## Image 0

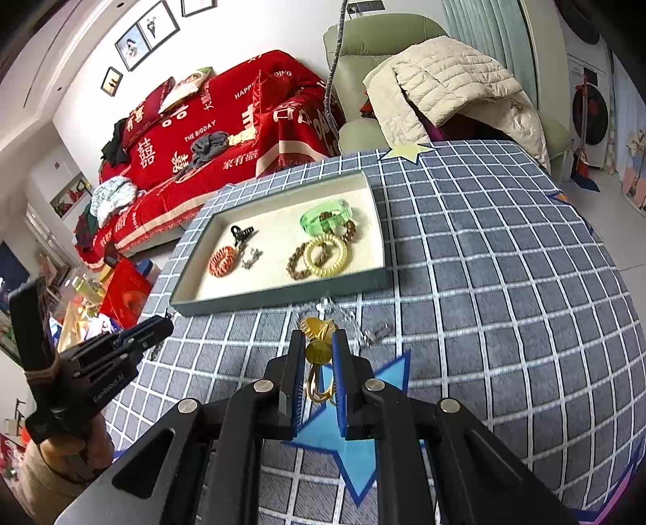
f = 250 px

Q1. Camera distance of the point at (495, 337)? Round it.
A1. about 18 cm

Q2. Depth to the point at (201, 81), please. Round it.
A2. about 123 cm

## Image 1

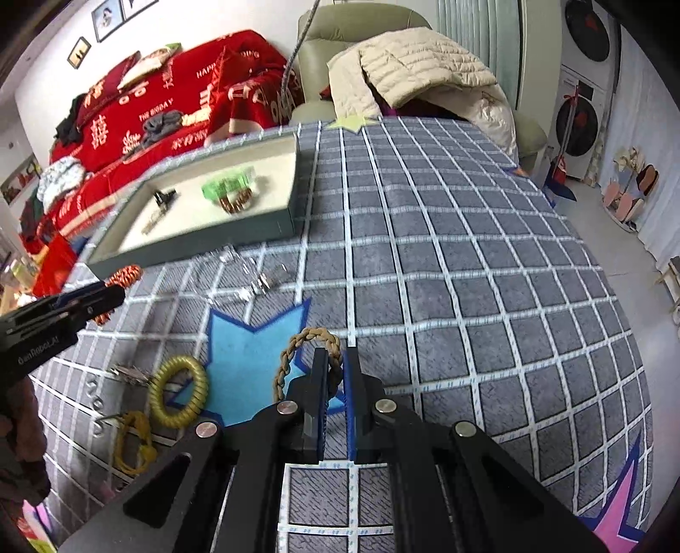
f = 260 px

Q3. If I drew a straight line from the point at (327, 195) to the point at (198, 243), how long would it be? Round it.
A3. about 15 cm

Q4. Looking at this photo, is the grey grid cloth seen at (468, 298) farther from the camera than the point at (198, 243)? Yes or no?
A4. no

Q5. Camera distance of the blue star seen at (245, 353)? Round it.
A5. about 18 cm

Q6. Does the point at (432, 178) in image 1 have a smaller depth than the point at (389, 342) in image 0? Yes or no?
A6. no

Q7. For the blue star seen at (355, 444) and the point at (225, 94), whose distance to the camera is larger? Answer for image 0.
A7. the point at (225, 94)

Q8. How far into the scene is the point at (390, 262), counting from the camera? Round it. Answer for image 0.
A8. about 27 cm

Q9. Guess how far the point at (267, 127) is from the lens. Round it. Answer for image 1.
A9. about 84 cm

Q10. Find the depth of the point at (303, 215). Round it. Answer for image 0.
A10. about 35 cm

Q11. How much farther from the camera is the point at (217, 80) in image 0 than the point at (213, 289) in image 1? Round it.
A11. 100 cm

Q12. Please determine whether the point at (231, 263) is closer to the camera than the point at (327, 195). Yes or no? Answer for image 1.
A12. yes

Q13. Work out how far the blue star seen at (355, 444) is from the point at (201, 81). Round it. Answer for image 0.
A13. about 206 cm

